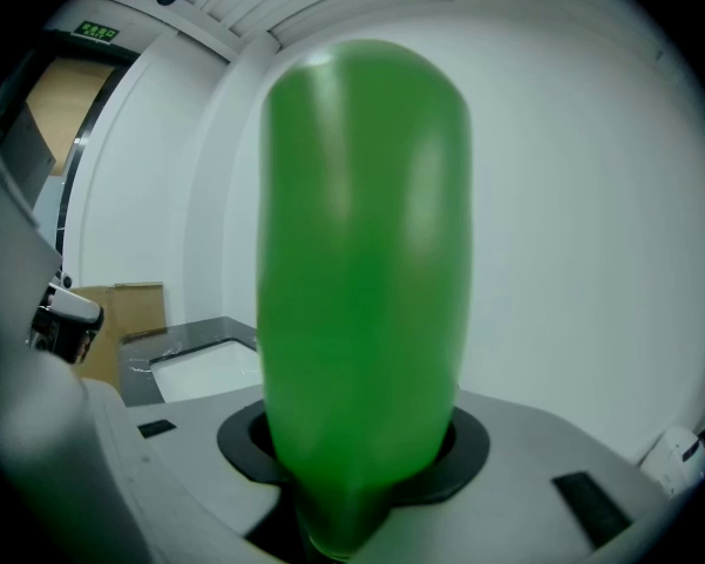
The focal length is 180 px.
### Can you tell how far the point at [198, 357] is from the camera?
0.411 metres

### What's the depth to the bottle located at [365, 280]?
0.039 metres

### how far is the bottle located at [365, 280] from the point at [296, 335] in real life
0.022 metres

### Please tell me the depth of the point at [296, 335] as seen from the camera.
0.043 metres

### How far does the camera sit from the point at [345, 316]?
0.039 metres

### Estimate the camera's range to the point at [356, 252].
0.038 metres

